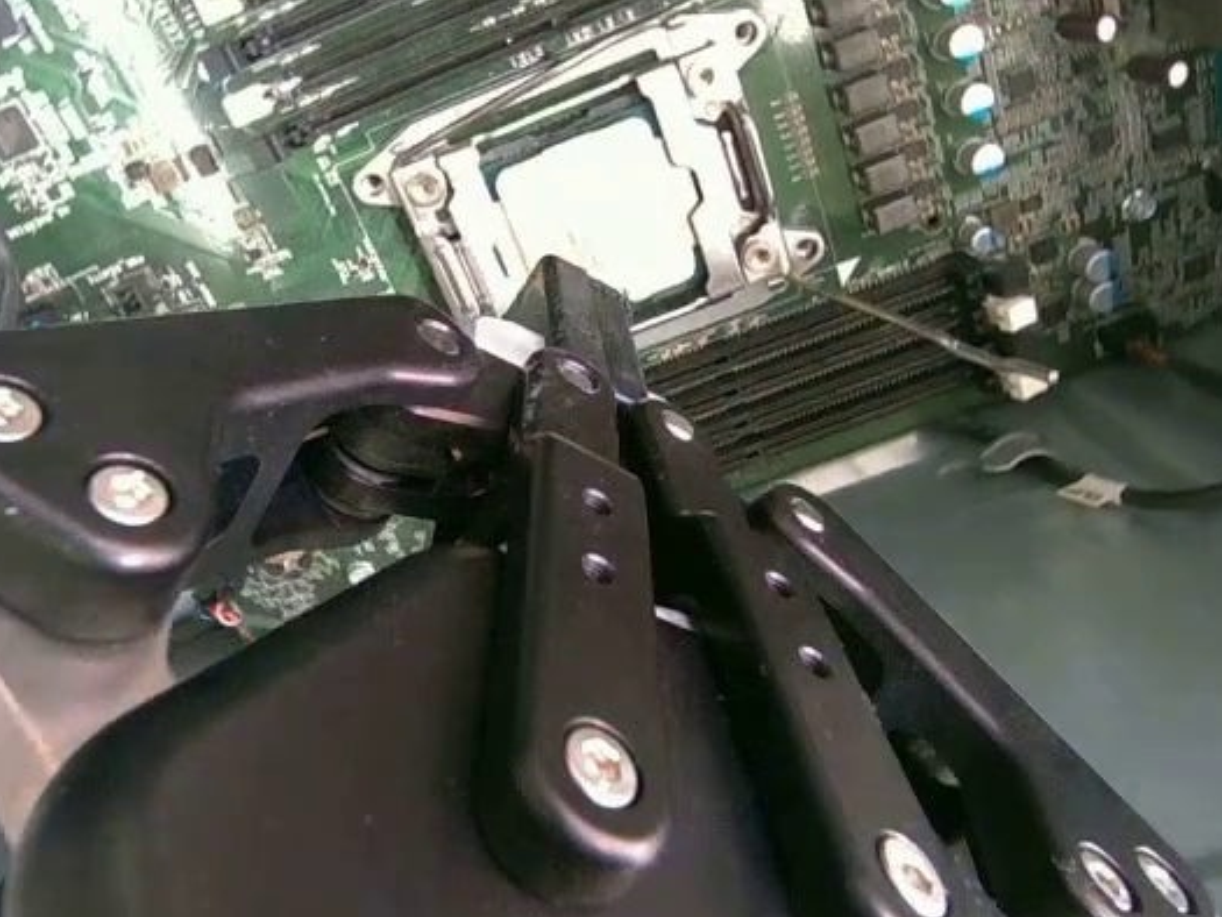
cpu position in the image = column 601, row 201
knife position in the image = not in the image
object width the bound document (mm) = no bound document in this image
